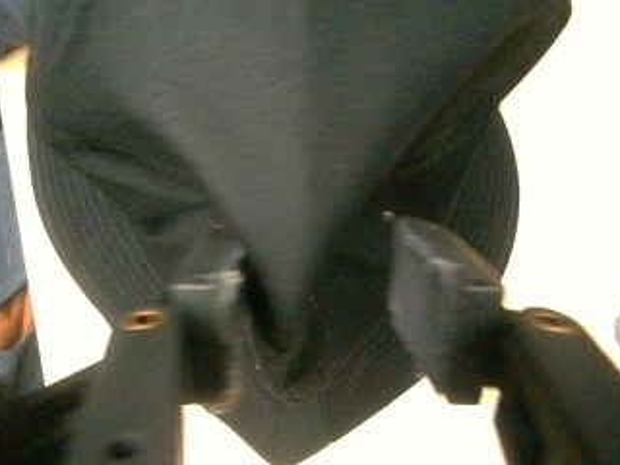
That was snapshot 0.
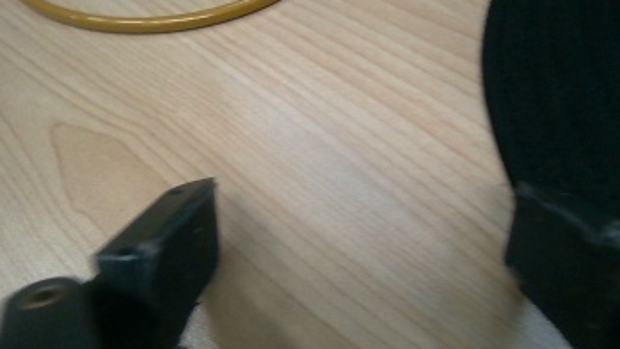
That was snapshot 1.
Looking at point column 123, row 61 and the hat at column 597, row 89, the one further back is point column 123, row 61.
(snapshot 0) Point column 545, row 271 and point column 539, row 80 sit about 179 mm from each other.
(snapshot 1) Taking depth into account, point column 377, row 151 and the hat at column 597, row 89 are 68 mm apart.
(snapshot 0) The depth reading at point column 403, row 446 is 367 mm.
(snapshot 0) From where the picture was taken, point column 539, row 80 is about 410 mm away.
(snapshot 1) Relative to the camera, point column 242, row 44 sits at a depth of 148 mm.
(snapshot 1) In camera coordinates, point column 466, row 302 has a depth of 98 mm.
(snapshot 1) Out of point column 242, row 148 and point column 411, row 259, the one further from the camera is point column 242, row 148.
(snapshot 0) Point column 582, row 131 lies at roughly 410 mm from the camera.
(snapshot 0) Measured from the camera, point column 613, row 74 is 419 mm away.
